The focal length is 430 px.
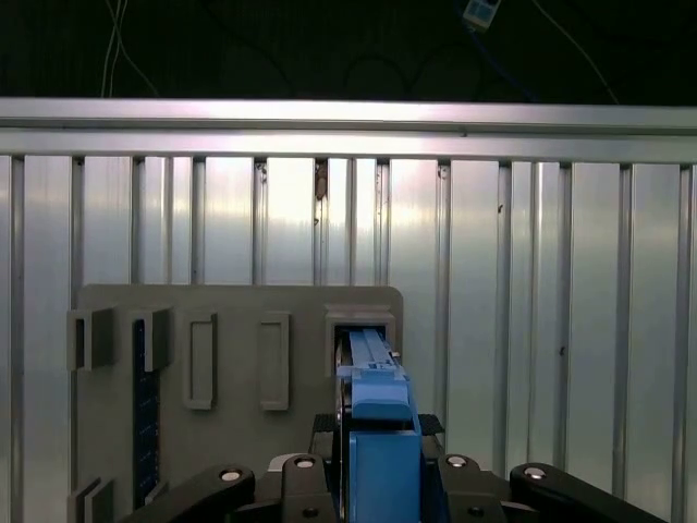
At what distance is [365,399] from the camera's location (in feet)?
0.425

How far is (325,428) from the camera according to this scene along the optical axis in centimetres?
14.3

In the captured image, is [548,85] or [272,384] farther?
[548,85]

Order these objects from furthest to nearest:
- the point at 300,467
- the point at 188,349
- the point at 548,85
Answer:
the point at 548,85
the point at 188,349
the point at 300,467

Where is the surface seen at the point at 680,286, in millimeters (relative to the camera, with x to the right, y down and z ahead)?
(223, 13, 285)

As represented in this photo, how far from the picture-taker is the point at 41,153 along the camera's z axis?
28.2 centimetres

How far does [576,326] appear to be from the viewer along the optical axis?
0.283m

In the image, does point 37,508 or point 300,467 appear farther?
point 37,508

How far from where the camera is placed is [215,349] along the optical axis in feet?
0.883

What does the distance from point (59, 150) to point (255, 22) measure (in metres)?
0.998

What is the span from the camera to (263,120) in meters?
0.280

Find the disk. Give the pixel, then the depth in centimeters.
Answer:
(380, 409), 12.9 centimeters

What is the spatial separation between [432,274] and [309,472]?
0.195 m

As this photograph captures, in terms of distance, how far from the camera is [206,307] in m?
0.272

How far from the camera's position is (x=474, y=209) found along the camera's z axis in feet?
0.927

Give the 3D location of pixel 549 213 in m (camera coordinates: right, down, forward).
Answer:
(0.134, -0.035, 0.283)

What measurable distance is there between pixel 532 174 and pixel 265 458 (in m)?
0.252

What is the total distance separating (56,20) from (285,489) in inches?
56.85
